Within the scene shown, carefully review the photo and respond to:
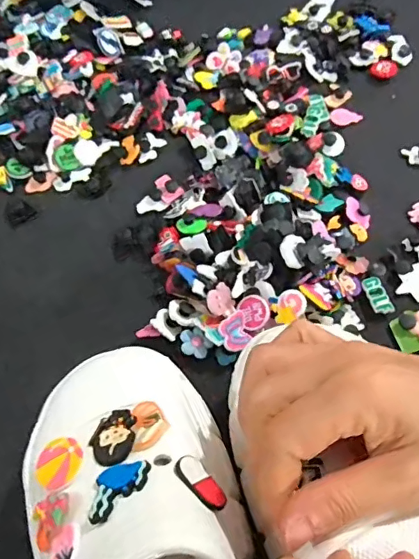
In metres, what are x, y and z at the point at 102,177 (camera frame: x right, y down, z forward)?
(-0.095, -0.090, 0.466)

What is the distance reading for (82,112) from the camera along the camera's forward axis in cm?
49.7

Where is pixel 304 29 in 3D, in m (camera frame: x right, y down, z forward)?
(0.099, -0.256, 0.542)

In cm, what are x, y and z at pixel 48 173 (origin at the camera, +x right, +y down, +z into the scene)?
(-14.2, -9.3, 46.9)

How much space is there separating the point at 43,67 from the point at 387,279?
0.40 metres

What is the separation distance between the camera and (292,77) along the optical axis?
49.5 centimetres

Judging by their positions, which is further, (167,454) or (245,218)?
(245,218)

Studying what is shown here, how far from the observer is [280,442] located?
7.69 inches

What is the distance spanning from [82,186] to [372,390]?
347mm

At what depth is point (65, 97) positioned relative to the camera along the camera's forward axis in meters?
0.50

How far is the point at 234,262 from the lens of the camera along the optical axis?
374 mm

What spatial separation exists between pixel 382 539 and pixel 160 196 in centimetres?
32.5

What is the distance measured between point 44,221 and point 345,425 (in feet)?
1.13

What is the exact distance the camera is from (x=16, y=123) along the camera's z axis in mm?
495

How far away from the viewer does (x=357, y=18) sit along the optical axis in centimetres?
53.8

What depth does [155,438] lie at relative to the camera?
9.71 inches

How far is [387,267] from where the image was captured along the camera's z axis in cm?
37.9

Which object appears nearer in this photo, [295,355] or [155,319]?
[295,355]

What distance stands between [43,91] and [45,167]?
86 millimetres

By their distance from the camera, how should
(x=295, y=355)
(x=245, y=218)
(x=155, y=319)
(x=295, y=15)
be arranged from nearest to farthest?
(x=295, y=355), (x=155, y=319), (x=245, y=218), (x=295, y=15)

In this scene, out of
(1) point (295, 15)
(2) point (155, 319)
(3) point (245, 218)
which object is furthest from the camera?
(1) point (295, 15)

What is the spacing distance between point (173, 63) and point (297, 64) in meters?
0.12

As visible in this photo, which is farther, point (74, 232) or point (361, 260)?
point (74, 232)
